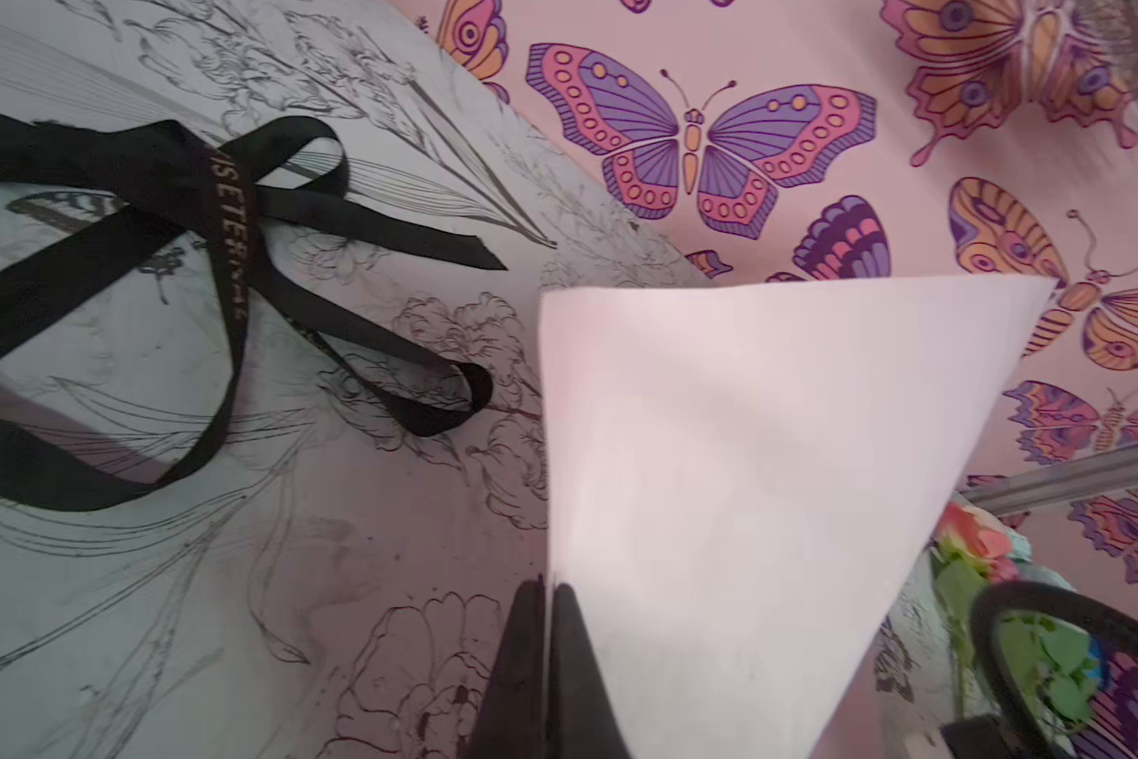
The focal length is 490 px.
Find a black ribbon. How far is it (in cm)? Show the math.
Position in the image: (184, 183)
Opposite edges: (166, 484), (194, 135)
Span in pixels = sqrt((194 - 166)**2 + (484 - 135)**2) = 350 px
True span ~ 14.9 cm
Distance from the camera = focal length * true span / span in pixels = 490 * 14.9 / 350 = 20.9 cm
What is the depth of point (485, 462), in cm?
27.6
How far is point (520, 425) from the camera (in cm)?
30.2
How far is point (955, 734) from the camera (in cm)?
24.2
